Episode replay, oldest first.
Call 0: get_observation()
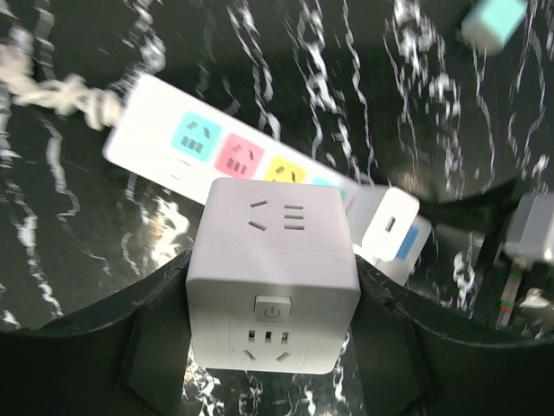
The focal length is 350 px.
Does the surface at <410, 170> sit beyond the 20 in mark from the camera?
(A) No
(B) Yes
(A) No
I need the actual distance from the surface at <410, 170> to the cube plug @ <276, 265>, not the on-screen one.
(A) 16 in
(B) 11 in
(B) 11 in
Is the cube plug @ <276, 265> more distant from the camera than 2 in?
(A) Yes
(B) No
(A) Yes
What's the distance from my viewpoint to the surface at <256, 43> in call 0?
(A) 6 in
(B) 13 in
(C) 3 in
(B) 13 in
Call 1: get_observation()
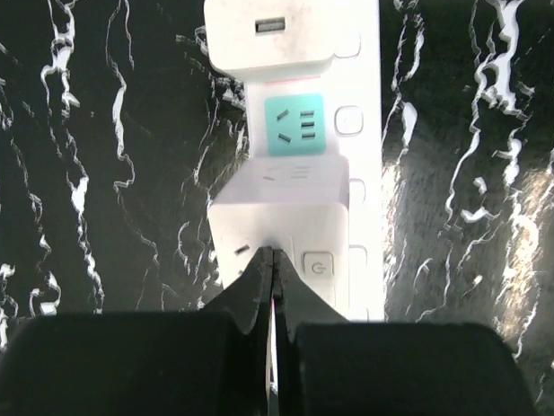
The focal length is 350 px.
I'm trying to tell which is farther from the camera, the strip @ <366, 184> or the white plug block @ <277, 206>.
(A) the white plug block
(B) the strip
(B) the strip
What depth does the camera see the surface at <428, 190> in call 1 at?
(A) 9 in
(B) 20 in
(A) 9 in
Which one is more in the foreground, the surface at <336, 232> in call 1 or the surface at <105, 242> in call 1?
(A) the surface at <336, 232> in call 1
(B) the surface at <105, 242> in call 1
(A) the surface at <336, 232> in call 1
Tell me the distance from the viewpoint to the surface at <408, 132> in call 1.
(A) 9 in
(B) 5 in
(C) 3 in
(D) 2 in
(A) 9 in
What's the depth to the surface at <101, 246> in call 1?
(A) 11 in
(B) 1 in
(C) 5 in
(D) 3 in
(A) 11 in
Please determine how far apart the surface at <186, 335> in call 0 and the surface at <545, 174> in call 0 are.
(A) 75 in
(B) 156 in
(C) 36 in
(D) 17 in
(D) 17 in
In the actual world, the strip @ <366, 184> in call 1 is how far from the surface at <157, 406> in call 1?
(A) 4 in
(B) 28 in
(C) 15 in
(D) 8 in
(D) 8 in
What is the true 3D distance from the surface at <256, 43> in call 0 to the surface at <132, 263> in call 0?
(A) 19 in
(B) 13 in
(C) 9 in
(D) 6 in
(C) 9 in
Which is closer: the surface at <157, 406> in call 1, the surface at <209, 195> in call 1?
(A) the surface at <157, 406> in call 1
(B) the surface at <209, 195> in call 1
(A) the surface at <157, 406> in call 1
